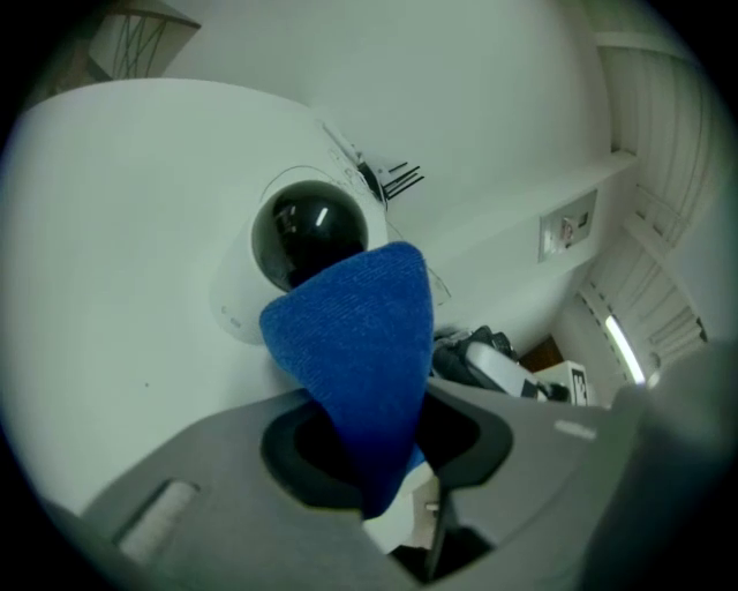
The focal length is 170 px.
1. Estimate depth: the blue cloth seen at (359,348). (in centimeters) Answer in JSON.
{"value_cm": 6.6}
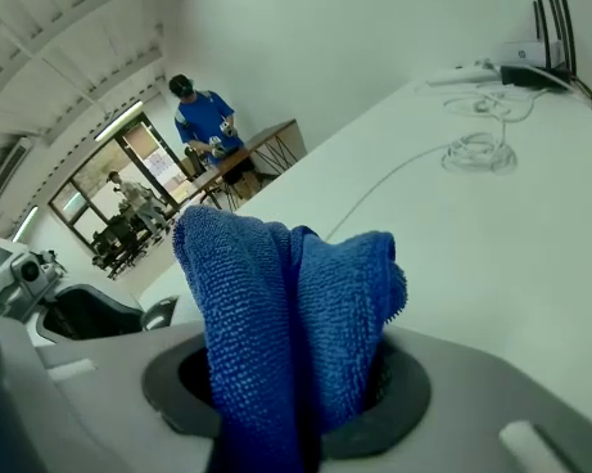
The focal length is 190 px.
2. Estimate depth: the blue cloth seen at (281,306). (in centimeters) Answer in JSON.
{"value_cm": 6.5}
